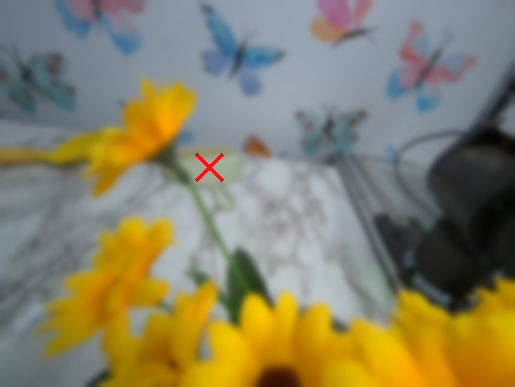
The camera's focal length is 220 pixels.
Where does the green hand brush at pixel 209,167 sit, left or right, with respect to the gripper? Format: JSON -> {"value": "left"}
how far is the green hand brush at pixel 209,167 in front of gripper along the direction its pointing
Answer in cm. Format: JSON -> {"value_cm": 26}
